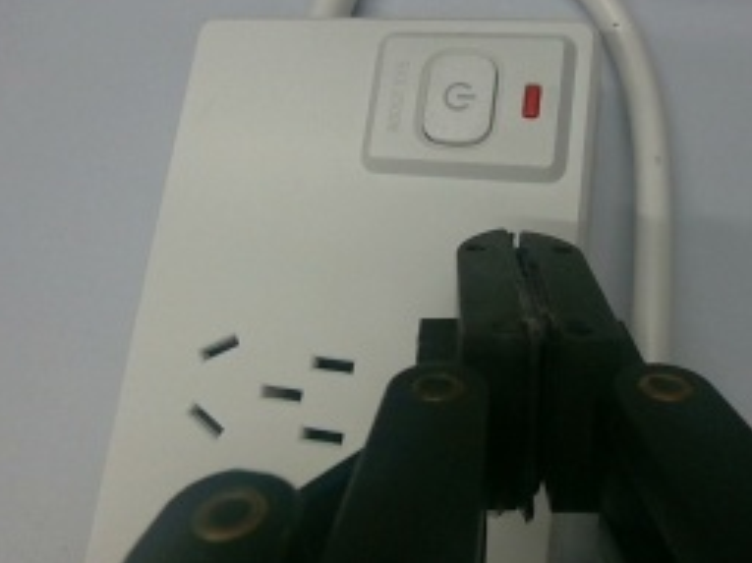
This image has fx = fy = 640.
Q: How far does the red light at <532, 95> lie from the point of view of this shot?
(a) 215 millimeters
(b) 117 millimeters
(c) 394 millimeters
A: (b)
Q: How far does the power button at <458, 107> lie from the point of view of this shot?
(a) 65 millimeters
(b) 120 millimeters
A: (b)
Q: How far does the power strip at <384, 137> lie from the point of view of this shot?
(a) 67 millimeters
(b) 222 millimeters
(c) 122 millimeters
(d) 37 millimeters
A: (c)
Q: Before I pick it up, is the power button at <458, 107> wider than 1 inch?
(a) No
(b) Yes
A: (a)
